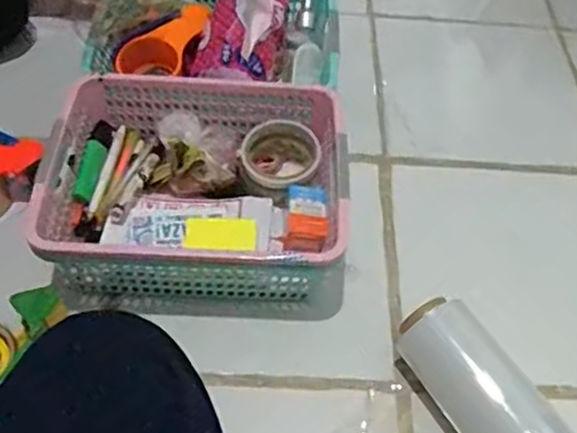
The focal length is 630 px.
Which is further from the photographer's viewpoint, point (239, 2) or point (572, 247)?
point (572, 247)

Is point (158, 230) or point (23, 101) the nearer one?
point (158, 230)

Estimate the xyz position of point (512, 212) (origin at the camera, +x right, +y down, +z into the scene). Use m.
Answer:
(0.303, -0.005, 0.852)

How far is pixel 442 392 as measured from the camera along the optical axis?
2.009 feet

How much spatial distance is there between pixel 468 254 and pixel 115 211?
0.47 m

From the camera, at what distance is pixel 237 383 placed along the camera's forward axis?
0.64 meters

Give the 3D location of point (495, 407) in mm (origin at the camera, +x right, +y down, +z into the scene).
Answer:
(192, 177, 583)

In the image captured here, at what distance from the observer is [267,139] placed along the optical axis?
0.78 m

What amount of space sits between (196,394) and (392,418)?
0.735 feet

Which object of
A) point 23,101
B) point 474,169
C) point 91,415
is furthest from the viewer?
point 23,101

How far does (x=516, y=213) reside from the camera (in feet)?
2.79

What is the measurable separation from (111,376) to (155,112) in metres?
0.36

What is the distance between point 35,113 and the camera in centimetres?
100.0

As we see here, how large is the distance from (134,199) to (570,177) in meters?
0.56

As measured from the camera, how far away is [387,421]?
0.63 meters

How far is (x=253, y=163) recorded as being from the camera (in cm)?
78.5

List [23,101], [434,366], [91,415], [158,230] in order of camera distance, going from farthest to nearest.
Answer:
[23,101] → [158,230] → [434,366] → [91,415]

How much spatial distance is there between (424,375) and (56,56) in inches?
27.74

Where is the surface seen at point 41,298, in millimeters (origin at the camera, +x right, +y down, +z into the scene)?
(-240, 79, 624)

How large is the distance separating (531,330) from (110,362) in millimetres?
611

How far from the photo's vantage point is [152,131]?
79.4cm

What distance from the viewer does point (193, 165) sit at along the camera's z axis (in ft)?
2.41

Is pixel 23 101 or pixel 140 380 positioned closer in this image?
pixel 140 380
